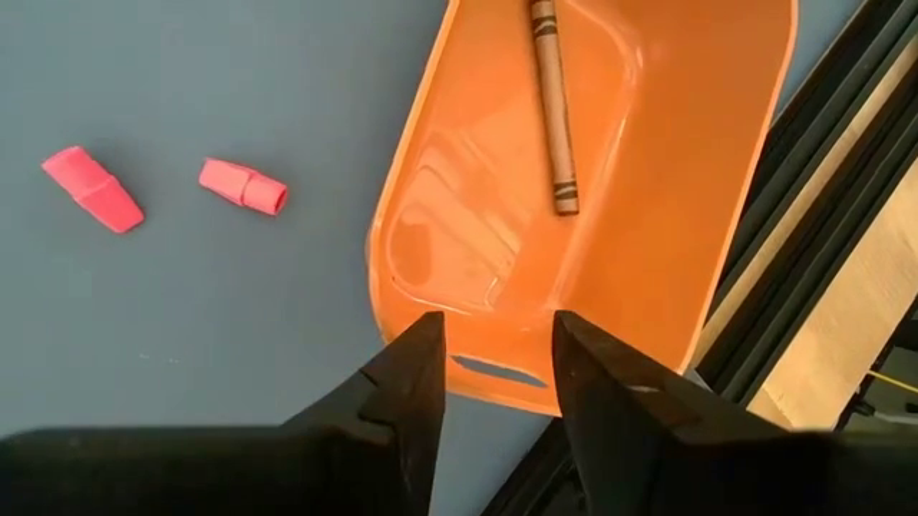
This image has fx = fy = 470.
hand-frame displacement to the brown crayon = Right: 2.6 centimeters, then up: 3.9 centimeters, then forward: 8.7 centimeters.
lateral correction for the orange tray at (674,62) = Right.
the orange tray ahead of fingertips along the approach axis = 9.7 centimeters.
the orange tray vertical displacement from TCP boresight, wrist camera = Up: 6.2 centimeters.
